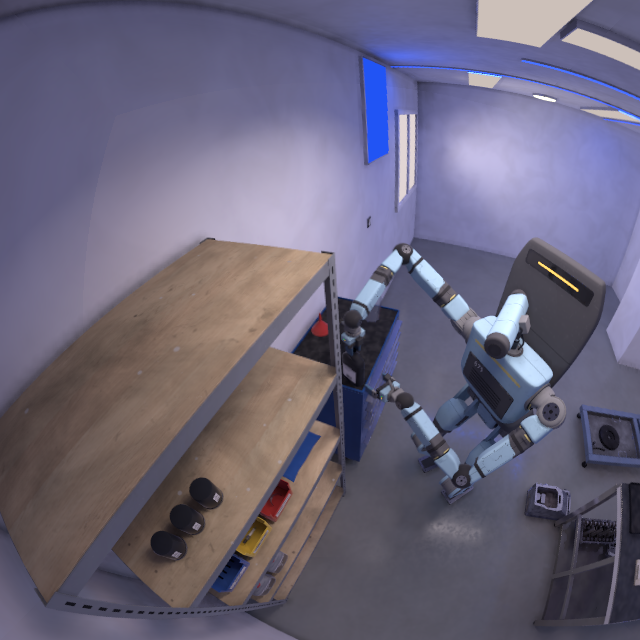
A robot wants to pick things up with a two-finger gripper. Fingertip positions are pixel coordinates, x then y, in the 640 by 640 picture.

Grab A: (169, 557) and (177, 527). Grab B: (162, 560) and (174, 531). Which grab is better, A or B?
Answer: B

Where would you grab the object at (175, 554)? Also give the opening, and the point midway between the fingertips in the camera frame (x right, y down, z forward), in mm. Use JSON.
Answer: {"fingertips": [[163, 560], [172, 530]], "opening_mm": 86, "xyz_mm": [-368, 547, 523]}

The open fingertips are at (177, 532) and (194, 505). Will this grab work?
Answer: Yes

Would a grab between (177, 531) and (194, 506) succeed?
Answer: Yes

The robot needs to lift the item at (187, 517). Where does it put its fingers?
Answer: [[179, 533], [194, 505]]

